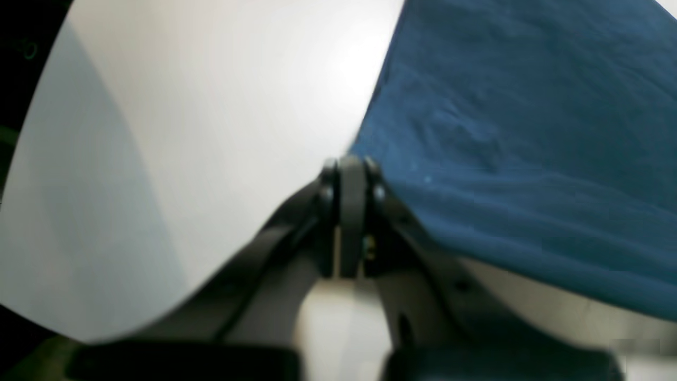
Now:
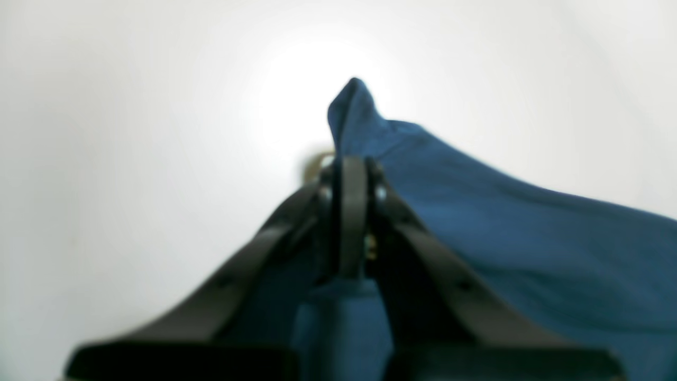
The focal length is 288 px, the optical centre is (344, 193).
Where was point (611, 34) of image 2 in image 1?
out of view
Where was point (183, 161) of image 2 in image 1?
[337, 15]
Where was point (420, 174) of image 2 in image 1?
[498, 34]
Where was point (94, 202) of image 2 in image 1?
[286, 36]
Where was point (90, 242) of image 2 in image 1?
[283, 59]
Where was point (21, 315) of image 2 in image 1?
[246, 98]
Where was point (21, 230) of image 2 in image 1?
[246, 49]
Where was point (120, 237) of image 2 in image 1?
[300, 59]
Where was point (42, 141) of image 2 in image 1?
out of view
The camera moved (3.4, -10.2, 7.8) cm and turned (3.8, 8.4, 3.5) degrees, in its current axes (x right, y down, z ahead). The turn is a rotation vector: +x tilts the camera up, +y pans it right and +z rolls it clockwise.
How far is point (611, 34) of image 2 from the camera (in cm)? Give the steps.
Match in image 1: out of view, so can't triangulate
Estimated depth ~ 21.5 cm
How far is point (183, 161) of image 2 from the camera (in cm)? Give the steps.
Match in image 1: (337, 15)
Lens distortion: small
With the camera's turn undone = (337, 15) rotated by (-3.8, -8.4, -3.5) degrees = (285, 40)
Shift in y = 40 - 161 = -121 px
Pixels from centre = 40 - 193 = -153 px
Depth = (focal length * move down - pixels from centre * move ahead) / shift = (288 * (-10.2) - (-153) * 7.8) / (-121) = (-2937.6 - (-1193.4)) / (-121) = -1744.2 / (-121) = 14.4 cm
